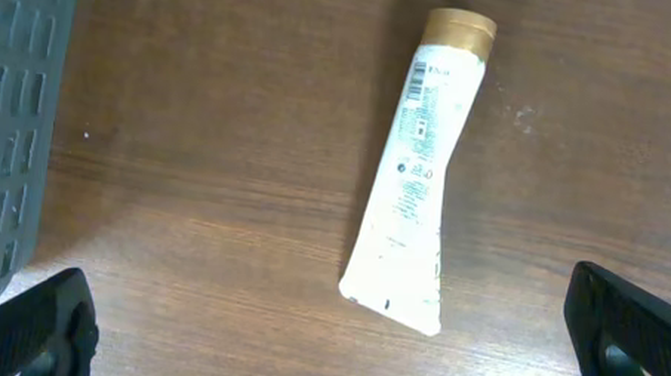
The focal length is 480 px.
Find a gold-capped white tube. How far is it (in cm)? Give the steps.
Location: (418, 188)
Endpoints: (387, 317), (445, 8)
Size in the image = √((445 − 387)² + (317 − 8)²) = 314 px
Physical size ≈ 21.2 cm
Depth = focal length × physical size ÷ size in the image = 480 × 21.2 ÷ 314 = 32.4 cm
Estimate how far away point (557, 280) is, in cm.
35.9
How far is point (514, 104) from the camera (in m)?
0.36
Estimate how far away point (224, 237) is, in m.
0.35
